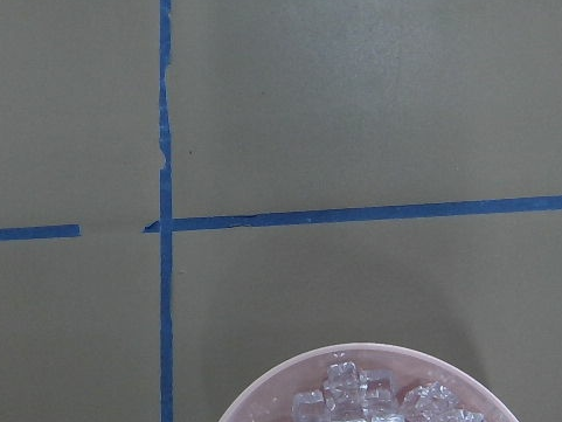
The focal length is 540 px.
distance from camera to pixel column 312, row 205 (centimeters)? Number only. 41.8
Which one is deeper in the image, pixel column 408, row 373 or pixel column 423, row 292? pixel column 423, row 292
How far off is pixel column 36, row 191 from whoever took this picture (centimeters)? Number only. 45.2
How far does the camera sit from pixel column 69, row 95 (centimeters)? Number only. 46.0
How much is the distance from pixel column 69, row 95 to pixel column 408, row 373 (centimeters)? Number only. 34.9
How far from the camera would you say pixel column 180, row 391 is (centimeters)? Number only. 41.0
